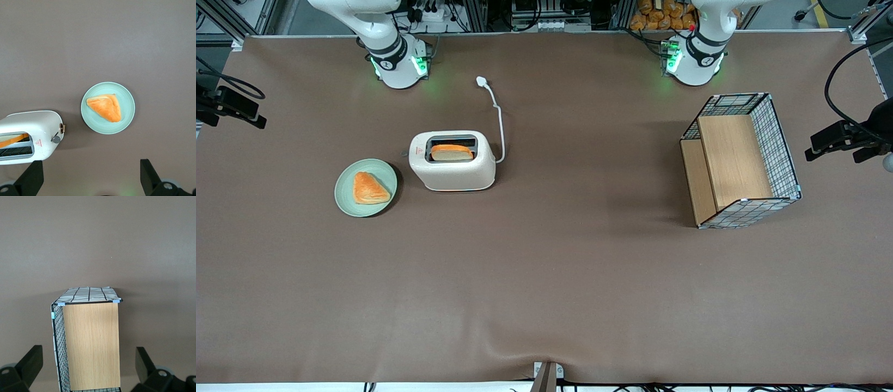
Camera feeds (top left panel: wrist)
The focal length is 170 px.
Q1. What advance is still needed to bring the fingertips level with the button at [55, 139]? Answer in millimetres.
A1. around 341 mm

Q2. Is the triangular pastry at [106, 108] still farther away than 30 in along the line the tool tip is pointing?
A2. nope

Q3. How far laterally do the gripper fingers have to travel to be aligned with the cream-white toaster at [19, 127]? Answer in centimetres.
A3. left by 24.1 cm

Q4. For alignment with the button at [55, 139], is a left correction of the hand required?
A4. yep

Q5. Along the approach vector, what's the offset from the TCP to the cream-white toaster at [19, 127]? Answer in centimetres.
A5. around 32.6 cm

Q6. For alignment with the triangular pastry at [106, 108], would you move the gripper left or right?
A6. right

